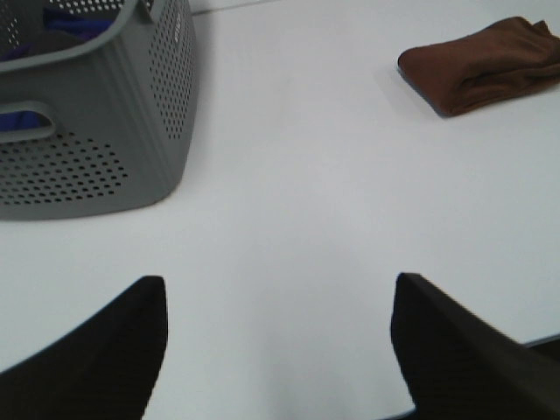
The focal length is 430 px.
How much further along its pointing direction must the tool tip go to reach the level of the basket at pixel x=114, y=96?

24.2 cm or so.

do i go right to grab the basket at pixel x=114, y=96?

no

